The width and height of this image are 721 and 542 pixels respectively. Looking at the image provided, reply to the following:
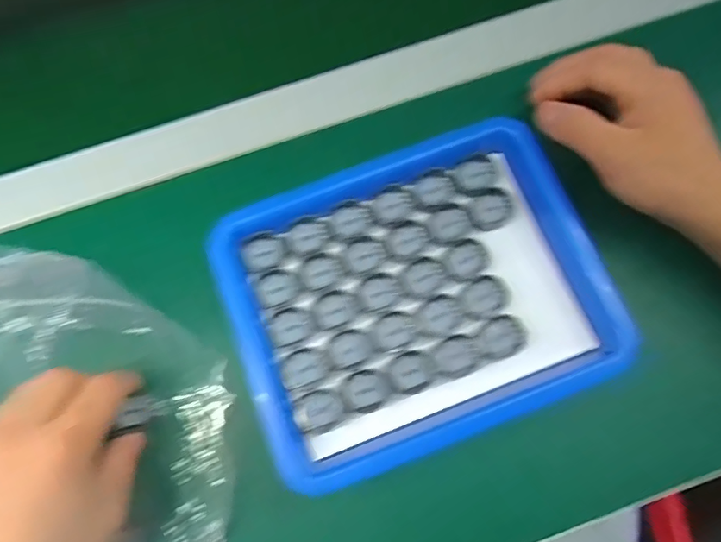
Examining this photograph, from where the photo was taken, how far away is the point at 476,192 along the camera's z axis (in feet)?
1.065

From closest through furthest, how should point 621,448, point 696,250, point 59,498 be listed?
point 59,498 < point 696,250 < point 621,448

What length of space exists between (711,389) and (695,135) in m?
0.208

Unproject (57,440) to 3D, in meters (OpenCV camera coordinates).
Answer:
(-0.138, 0.077, 0.225)

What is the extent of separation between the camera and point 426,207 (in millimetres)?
325

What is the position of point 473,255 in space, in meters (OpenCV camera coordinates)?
(0.071, -0.010, 0.312)

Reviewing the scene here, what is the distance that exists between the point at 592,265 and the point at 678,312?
10.3cm

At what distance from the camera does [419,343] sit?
30.3 centimetres

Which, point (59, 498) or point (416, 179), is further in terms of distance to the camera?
point (416, 179)

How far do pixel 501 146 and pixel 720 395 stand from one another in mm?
258

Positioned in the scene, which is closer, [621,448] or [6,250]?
[6,250]

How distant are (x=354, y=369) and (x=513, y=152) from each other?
0.174m

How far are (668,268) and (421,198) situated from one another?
16.7cm

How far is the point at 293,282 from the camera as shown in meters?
0.312

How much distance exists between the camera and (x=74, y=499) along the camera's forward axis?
0.222 m

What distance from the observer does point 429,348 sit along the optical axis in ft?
0.995

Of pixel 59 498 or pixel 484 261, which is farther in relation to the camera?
pixel 484 261

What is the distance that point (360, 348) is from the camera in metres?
0.305

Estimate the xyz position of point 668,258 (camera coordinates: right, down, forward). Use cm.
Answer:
(19.7, -0.8, 31.5)

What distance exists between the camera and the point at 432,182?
0.325 metres

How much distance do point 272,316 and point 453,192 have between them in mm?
142

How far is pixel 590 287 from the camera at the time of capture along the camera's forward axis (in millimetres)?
301

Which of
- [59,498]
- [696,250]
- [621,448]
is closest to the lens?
[59,498]
